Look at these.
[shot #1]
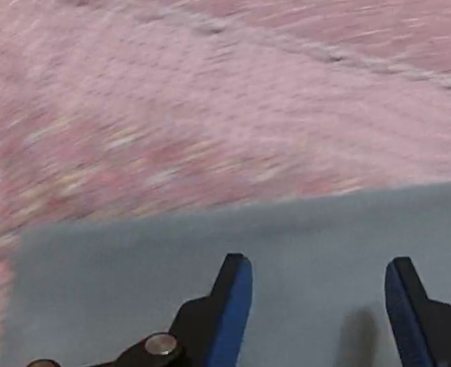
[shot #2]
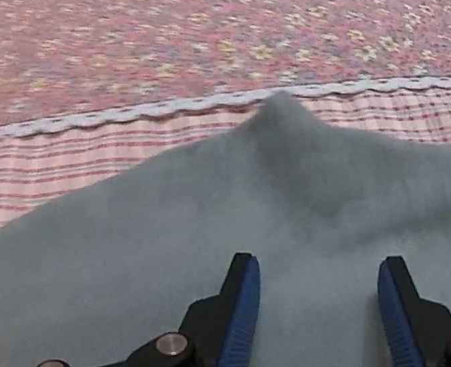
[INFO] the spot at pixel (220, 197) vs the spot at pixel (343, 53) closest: the spot at pixel (220, 197)
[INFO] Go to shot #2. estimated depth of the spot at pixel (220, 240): 0.140 metres
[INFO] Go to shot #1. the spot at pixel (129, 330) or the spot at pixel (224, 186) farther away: the spot at pixel (224, 186)
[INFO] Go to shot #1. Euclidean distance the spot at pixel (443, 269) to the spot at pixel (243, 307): 0.089 metres
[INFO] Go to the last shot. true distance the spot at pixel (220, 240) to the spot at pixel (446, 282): 0.080 metres
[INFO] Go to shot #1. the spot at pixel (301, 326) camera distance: 0.141 metres
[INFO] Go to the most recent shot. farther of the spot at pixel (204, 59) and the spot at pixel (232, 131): the spot at pixel (204, 59)
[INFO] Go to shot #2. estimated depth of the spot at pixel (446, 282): 0.126 metres
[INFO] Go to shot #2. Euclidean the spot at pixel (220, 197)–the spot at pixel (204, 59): 0.089 metres
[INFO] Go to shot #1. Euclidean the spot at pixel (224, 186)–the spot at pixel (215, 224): 0.018 metres
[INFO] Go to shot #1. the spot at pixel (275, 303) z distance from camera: 0.148 metres
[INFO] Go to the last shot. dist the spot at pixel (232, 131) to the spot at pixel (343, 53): 0.084 metres
